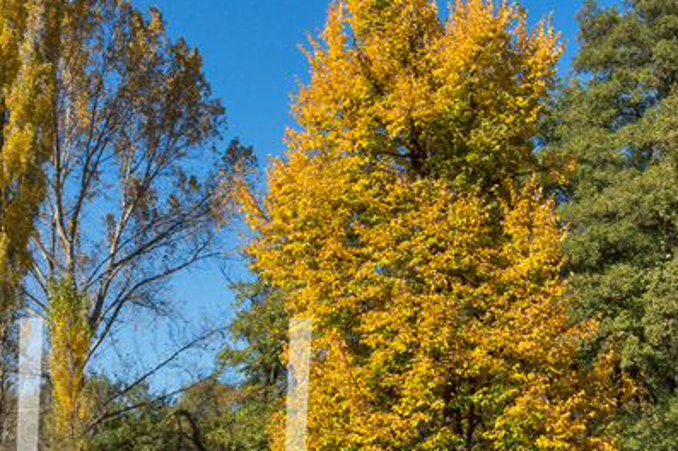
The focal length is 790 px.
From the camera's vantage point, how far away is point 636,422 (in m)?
14.7

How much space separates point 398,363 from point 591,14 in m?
12.3

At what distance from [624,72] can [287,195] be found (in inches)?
408

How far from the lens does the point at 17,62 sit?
668 inches

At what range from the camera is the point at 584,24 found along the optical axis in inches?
735

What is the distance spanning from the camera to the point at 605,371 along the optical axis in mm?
9277

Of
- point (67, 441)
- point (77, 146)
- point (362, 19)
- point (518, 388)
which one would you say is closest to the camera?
point (518, 388)

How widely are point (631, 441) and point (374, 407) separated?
24.5ft

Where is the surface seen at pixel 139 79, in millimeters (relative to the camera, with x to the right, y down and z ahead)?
(-5185, -3730, 20548)

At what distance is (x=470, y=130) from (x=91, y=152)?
1231cm

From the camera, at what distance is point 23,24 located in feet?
57.0

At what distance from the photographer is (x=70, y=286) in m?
16.8

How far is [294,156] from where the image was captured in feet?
34.6

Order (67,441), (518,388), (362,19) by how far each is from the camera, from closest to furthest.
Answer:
(518,388), (362,19), (67,441)

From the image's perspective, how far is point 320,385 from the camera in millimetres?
9127

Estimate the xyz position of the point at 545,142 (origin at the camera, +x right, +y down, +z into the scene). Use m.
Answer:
(5.00, -1.96, 19.45)

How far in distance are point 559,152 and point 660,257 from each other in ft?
18.0

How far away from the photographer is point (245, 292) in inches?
820

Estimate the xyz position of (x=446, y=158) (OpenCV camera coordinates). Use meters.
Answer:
(1.42, -0.87, 10.56)

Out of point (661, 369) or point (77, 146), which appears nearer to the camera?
point (661, 369)

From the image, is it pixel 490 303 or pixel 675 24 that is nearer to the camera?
pixel 490 303

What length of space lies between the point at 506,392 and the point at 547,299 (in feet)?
3.76
